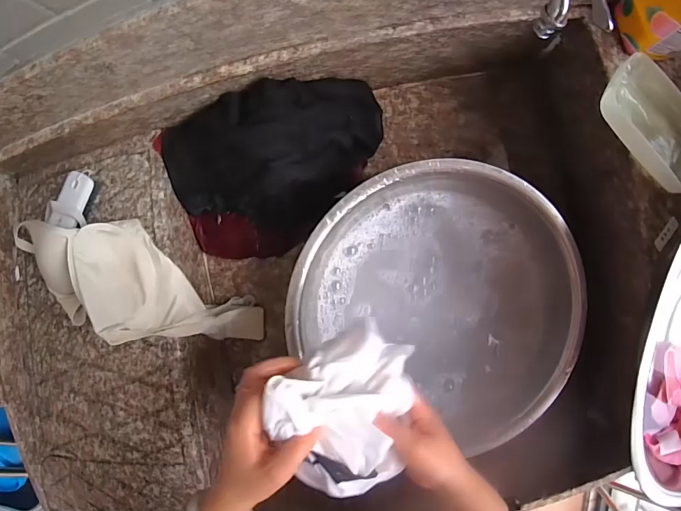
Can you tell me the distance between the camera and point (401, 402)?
14.45 inches

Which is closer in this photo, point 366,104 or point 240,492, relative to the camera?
point 240,492

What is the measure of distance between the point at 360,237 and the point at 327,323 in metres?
0.124

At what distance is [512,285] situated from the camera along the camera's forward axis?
55.2cm

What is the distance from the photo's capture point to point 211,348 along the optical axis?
0.590 m

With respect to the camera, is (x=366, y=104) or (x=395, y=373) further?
(x=366, y=104)

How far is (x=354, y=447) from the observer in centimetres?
33.1

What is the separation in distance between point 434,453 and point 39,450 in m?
0.575

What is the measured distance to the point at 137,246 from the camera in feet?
1.669

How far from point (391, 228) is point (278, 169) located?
0.546ft

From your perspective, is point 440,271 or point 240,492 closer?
point 240,492

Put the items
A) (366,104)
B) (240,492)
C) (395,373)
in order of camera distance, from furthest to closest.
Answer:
(366,104) → (395,373) → (240,492)

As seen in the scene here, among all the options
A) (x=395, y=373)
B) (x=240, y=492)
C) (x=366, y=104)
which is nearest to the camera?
(x=240, y=492)

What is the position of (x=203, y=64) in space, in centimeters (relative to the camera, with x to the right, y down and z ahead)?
(-13.7, -19.8, 39.3)

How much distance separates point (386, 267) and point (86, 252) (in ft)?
1.288

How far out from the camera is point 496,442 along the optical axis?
49.2 cm

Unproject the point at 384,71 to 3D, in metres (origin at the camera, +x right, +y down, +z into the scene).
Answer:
(0.064, -0.240, 0.530)

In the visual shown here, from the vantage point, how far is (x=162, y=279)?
51.3 centimetres

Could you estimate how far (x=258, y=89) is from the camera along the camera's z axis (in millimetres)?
481

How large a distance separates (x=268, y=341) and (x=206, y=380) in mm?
116

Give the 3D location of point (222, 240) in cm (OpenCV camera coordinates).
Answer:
(-17.5, -2.3, 62.3)

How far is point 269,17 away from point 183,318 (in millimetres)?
371

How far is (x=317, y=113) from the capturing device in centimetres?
49.3
